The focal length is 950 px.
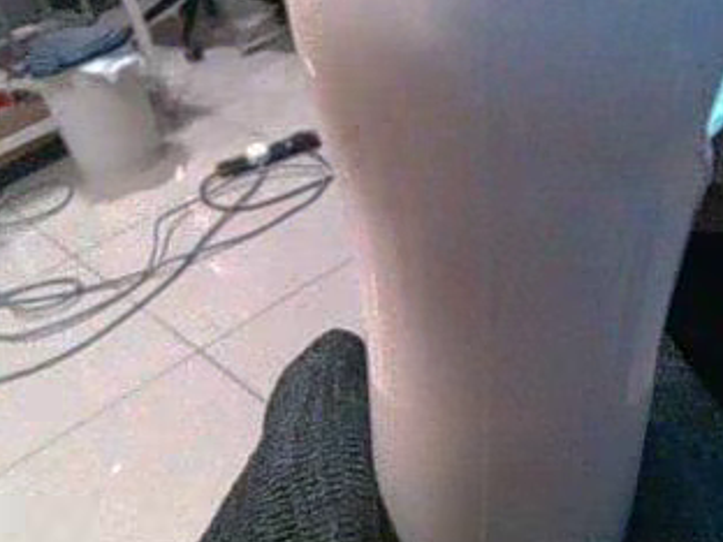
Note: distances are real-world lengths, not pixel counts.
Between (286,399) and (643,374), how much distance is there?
3.5 cm

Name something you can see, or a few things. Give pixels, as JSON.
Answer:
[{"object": "pale broom handle", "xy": [513, 218]}]

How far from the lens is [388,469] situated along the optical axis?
67mm

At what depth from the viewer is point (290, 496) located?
67mm

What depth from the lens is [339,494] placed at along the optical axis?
6.6cm

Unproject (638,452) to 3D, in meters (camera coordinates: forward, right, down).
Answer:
(0.063, 0.019, 0.012)

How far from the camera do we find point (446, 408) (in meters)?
0.060

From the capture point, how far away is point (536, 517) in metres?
0.061

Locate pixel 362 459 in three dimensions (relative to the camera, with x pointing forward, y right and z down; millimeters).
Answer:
(68, 0, 14)

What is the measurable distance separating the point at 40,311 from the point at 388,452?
1782mm

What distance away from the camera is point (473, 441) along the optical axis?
0.196ft

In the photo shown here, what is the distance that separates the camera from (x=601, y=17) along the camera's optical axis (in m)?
0.063

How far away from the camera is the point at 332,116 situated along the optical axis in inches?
2.53
